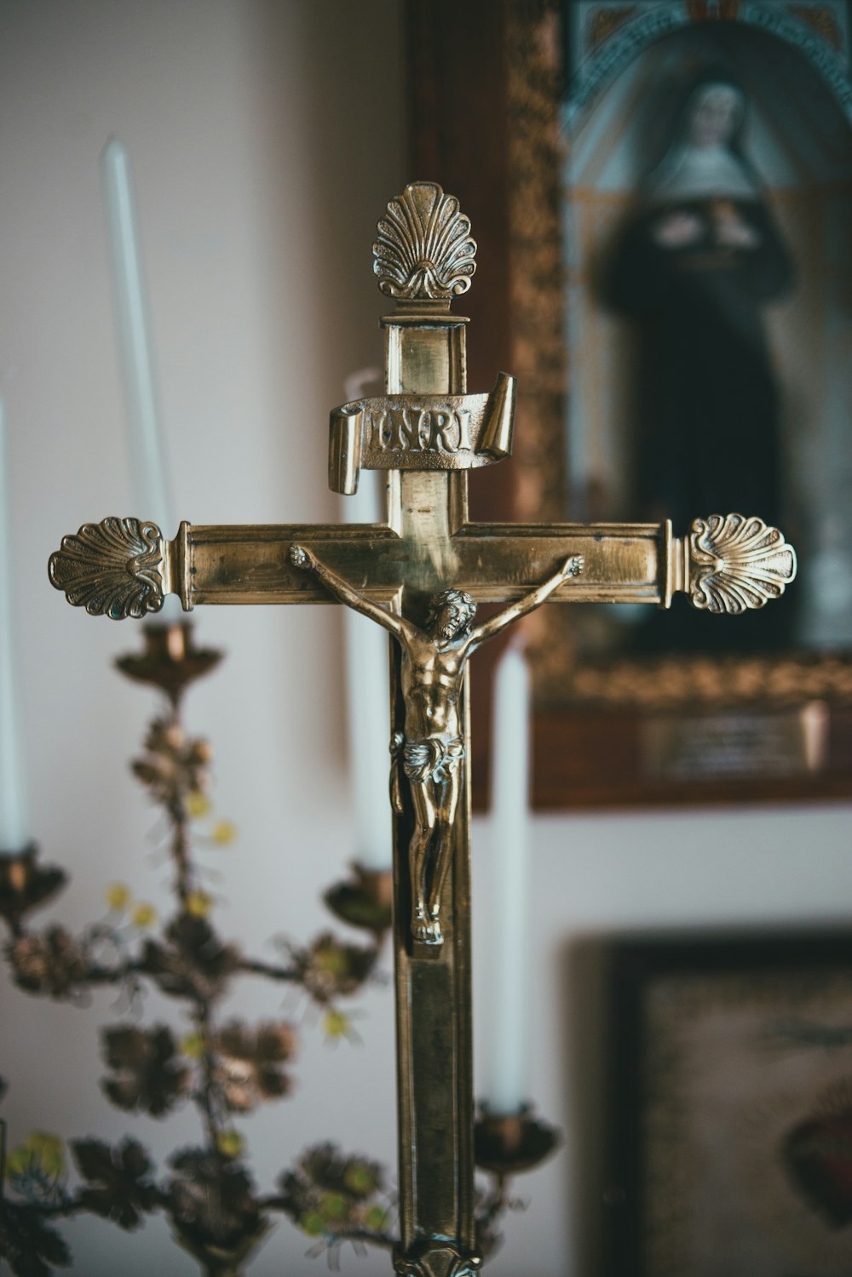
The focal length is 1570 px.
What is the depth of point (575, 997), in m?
0.96
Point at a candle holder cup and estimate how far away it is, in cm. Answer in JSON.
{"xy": [169, 659], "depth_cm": 72.5}
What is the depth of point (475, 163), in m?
0.85
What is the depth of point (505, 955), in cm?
70.1
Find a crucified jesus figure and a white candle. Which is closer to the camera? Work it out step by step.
Crucified jesus figure: pixel (432, 714), depth ≈ 60.4 cm
White candle: pixel (368, 686), depth ≈ 74.0 cm
Comparison: 60.4 < 74.0
Answer: crucified jesus figure
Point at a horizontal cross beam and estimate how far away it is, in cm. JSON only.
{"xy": [393, 561], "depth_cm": 61.7}
